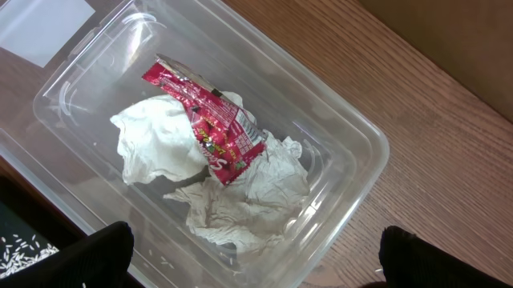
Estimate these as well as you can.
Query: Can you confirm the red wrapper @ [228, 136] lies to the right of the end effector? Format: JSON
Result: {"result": false}
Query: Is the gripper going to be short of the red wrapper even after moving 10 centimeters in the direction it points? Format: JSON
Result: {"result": true}
